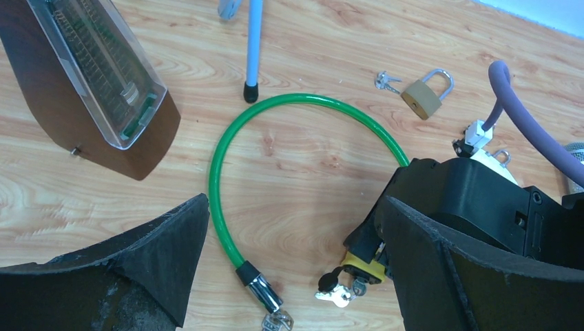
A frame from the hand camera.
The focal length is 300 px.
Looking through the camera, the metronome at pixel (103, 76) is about 21.7 centimeters away.
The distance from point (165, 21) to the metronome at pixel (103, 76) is 22.7 centimeters.
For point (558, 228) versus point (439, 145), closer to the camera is point (558, 228).
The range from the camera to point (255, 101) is 39.5 centimeters.
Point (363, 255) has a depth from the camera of 29.5 centimeters.
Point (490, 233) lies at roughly 13.9 centimeters from the camera.
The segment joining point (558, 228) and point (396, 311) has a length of 24.5 centimeters.
